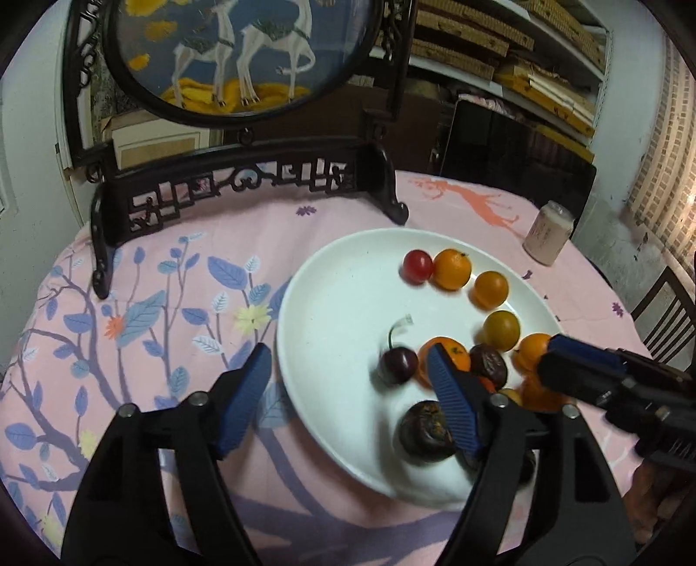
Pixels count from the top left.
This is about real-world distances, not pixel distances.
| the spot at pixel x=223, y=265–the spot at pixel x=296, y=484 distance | 7.8 inches. |
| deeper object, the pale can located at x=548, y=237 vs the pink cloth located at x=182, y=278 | The pale can. |
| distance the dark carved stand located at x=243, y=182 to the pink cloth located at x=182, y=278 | 5.4 inches. |
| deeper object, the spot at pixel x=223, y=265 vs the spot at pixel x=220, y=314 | The spot at pixel x=223, y=265. |
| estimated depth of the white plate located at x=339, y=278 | 9.0 inches. |
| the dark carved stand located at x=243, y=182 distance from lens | 11.3 inches. |
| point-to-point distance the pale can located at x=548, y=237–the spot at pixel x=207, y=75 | 19.0 inches. |
